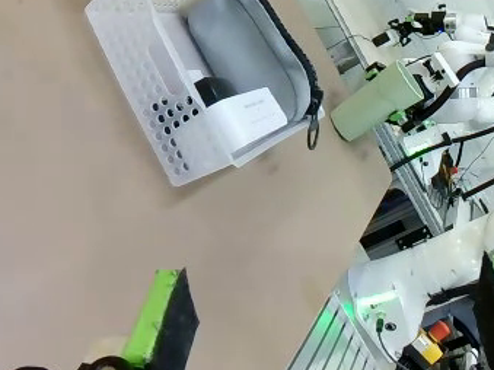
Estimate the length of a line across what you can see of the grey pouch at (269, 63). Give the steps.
True size ≈ 9.0 cm
Edge pixels: (235, 88), (297, 44)
Size in the image = √((297 − 235)² + (88 − 44)²) = 76 px
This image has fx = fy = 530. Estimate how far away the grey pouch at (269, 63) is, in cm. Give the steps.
Depth = focal length × true size / size in the image = 530 × 9.0 / 76 = 62.8 cm
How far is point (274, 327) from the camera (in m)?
0.498
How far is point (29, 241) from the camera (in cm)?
30.9
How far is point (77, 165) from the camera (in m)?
0.380
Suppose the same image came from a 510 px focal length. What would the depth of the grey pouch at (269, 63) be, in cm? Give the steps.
Depth = focal length × true size / size in the image = 510 × 9.0 / 76 = 60.4 cm
